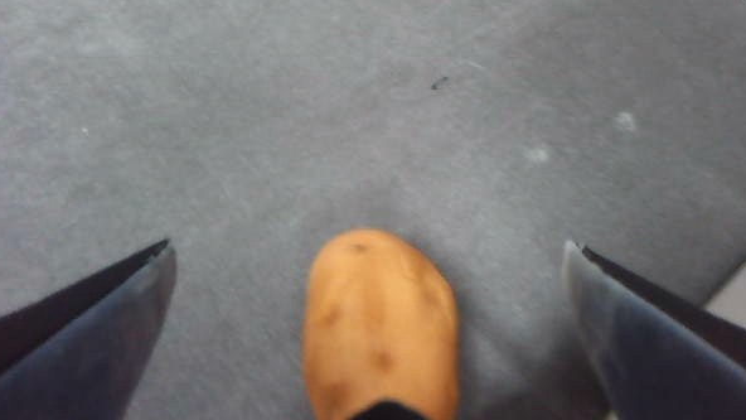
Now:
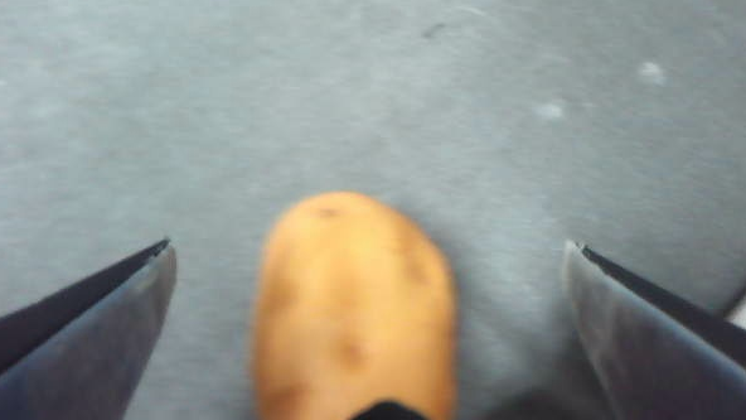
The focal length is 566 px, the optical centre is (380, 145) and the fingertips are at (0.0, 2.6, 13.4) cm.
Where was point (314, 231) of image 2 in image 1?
[348, 262]
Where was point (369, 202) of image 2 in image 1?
[390, 238]
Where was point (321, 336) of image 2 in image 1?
[358, 345]
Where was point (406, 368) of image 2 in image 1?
[422, 370]
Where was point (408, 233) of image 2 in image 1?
[421, 263]
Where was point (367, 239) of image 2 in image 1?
[389, 268]
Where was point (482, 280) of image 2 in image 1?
[480, 300]
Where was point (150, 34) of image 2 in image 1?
[203, 87]
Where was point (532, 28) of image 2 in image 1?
[524, 80]
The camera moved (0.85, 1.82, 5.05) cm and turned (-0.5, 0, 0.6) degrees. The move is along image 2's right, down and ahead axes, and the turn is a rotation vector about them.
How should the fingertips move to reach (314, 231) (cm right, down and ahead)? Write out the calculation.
Match in image 1: (348, 262)
Lens distortion: small
Without the rotation = (348, 262) rotated by (0.5, 0, -0.6) degrees = (349, 257)
Disparity in x = 349 - 314 = 35 px
Pixels from centre = 349 - 380 = -31 px
Depth = (focal length * move right - pixels from centre * move ahead) / disparity = (566 * 0.85 - (-31) * 5.05) / 35 = (481.1 - (-156.55)) / 35 = 637.65 / 35 = 18.2 cm
Right of the camera = (x - centre x) * depth / focal length = (314 - 380) * 18.2 / 566 = -2.1 cm
Down from the camera = (y - centre y) * depth / focal length = (231 - 145) * 18.2 / 566 = 2.8 cm
Offset = (right, down, depth) - fingertips = (-2.1, 2.8, 18.2) - (0.0, 2.6, 13.4) = (-2.1, 0.2, 4.8) cm
Between the fingers? no
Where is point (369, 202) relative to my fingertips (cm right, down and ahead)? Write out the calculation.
Match in image 1: (390, 238)
Lens distortion: small
Without the rotation = (390, 238) rotated by (0.5, 0, -0.6) degrees = (391, 233)
Disparity in y = 233 - 202 = 31 px
Pixels from centre = 233 - 145 = 88 px
Depth = (focal length * move down - pixels from centre * move ahead) / disparity = (566 * 1.82 - 88 * 5.05) / 31 = (1030.12 - 444.4) / 31 = 585.72 / 31 = 18.9 cm
Right of the camera = (x - centre x) * depth / focal length = (369 - 380) * 18.9 / 566 = -0.4 cm
Down from the camera = (y - centre y) * depth / focal length = (202 - 145) * 18.9 / 566 = 1.9 cm
Offset = (right, down, depth) - fingertips = (-0.4, 1.9, 18.9) - (0.0, 2.6, 13.4) = (-0.4, -0.7, 5.5) cm
Between the fingers? no
